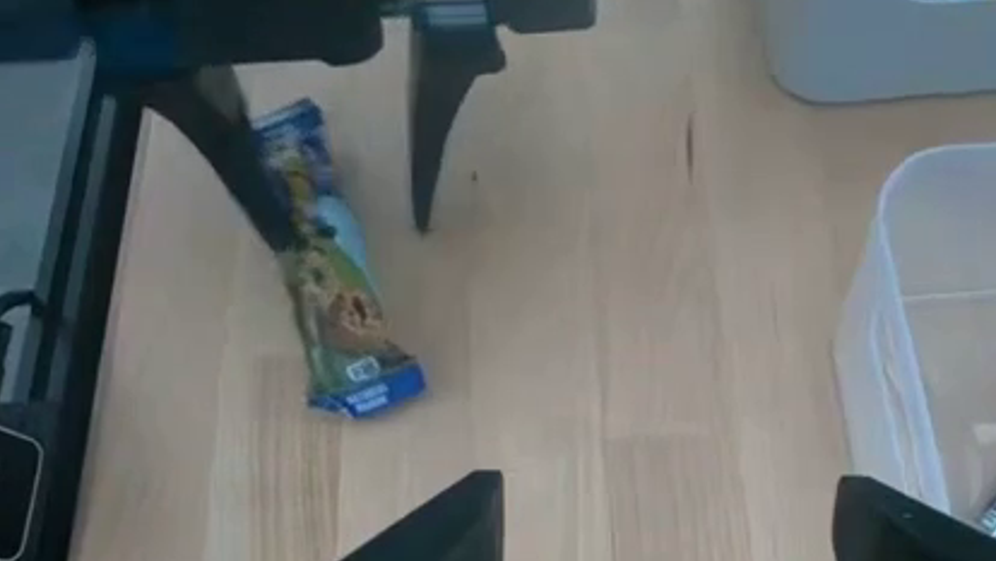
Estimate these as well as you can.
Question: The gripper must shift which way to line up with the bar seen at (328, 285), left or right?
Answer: left

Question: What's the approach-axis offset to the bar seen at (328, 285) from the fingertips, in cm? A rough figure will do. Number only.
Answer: 18

